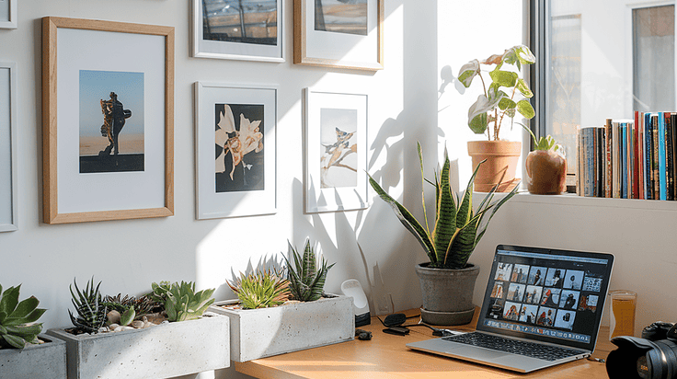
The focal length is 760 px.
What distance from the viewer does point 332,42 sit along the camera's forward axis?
2.36m

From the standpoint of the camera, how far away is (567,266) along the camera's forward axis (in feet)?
7.05

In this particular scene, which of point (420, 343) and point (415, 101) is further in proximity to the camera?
point (415, 101)

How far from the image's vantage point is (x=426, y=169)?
2.68 metres

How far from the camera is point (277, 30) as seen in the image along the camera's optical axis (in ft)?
7.27

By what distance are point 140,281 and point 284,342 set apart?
1.36ft

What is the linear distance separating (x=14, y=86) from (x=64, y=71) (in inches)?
5.0

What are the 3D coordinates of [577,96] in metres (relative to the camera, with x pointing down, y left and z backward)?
(-0.34, -0.87, -2.81)

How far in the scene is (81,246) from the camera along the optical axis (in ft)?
6.11

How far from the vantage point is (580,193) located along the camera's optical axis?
249 centimetres

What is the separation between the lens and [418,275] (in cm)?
242

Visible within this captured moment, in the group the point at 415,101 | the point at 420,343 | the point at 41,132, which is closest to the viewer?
the point at 41,132

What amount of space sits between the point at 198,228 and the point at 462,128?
1.15 metres

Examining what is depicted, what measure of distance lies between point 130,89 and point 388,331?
3.41ft

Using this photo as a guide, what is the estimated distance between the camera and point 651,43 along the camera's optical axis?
262cm

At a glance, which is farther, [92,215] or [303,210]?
[303,210]

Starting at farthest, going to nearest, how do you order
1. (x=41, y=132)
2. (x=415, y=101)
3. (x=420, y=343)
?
(x=415, y=101), (x=420, y=343), (x=41, y=132)

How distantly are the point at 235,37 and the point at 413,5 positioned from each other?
2.50 ft

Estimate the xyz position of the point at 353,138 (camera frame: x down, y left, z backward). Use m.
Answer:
(-0.16, -0.05, -2.46)

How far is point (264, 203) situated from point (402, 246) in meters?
0.63

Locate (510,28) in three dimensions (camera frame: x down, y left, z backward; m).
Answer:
(-0.61, -0.65, -2.89)

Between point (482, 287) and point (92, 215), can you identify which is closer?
point (92, 215)

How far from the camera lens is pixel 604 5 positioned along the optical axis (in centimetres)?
274
